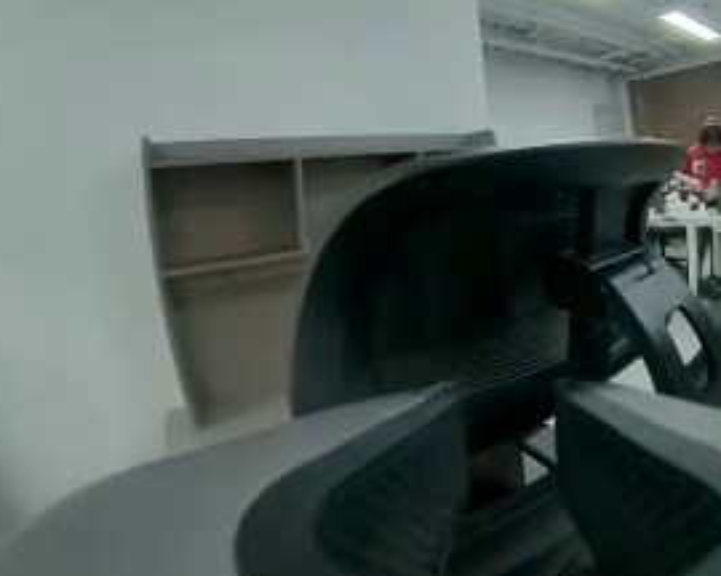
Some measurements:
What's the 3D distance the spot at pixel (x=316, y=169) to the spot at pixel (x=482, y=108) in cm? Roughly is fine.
61 cm
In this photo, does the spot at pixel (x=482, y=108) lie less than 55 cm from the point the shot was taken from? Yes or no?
no
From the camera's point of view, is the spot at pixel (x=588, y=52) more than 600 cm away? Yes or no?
no
